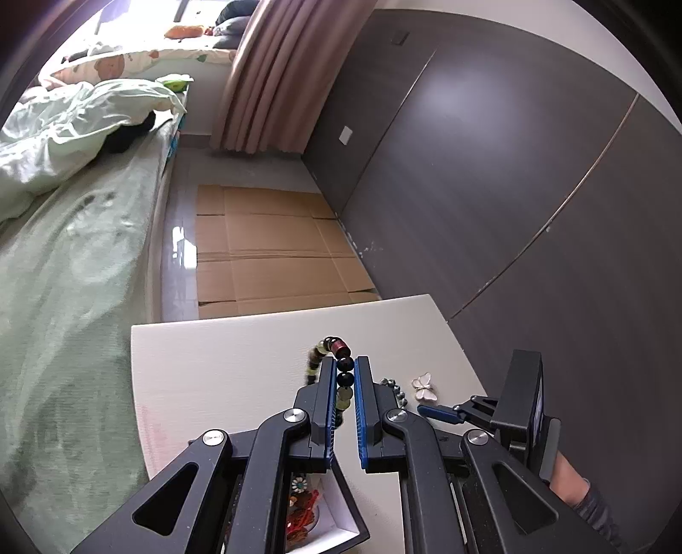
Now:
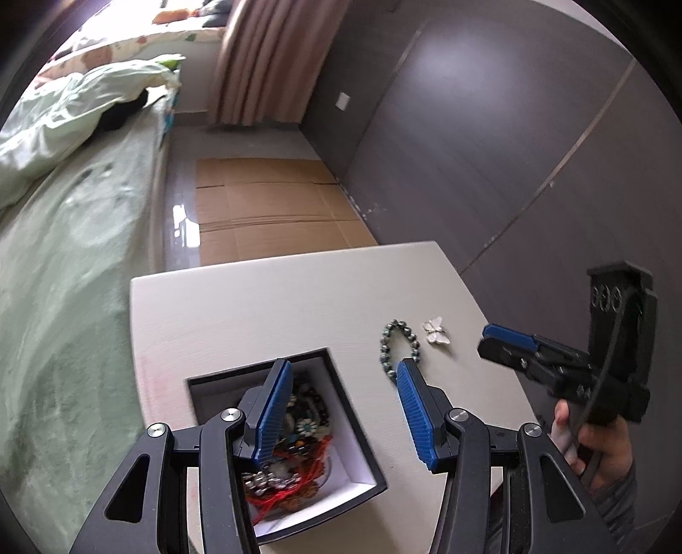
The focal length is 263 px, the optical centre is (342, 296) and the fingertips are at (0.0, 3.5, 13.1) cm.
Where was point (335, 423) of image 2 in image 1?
[324, 479]
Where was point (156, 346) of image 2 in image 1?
[156, 397]
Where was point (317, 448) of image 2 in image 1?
[308, 499]
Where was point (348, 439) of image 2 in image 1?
[335, 490]
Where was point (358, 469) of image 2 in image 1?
[343, 517]
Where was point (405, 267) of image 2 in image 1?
[397, 324]
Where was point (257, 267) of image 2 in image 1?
[255, 323]
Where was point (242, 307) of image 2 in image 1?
[239, 364]
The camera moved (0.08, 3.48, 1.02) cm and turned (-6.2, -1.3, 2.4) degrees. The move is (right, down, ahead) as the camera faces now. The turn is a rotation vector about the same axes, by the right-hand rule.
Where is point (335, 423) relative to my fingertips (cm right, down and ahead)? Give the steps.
Match in image 1: (324, 479)
Lens distortion: too large to triangulate
Depth ≈ 18.6 cm
Right of the camera ≈ -0.5 cm
Down from the camera ≈ 9.8 cm
From the fingertips = (right, down, depth) - fingertips = (-0.5, 9.8, 18.6) - (0.0, 3.5, 13.1) = (-0.5, 6.3, 5.5) cm
Between the fingers? no
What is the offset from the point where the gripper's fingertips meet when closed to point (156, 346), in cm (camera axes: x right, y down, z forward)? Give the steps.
Match in image 1: (156, 397)
Lens distortion: too large to triangulate
Depth ≈ 18.4 cm
Right of the camera ≈ -16.2 cm
Down from the camera ≈ 4.4 cm
From the fingertips = (right, down, depth) - fingertips = (-16.2, 4.4, 18.4) - (0.0, 3.5, 13.1) = (-16.2, 0.9, 5.3) cm
Between the fingers? no
